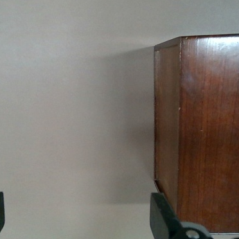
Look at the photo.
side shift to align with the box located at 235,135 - Right 0.24 metres.
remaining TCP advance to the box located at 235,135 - 0.24 metres.
